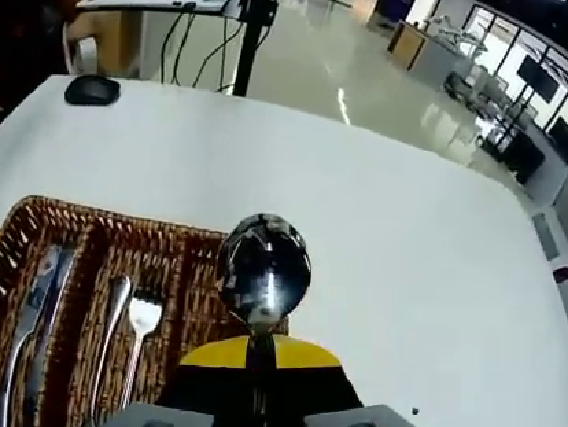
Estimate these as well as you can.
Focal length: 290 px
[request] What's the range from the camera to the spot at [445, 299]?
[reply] 33.7 centimetres
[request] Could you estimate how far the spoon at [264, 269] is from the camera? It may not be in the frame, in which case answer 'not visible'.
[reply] 13.4 centimetres
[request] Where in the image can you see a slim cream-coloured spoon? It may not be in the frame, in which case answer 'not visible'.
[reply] not visible
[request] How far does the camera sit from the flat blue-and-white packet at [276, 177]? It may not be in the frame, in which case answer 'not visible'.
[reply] not visible
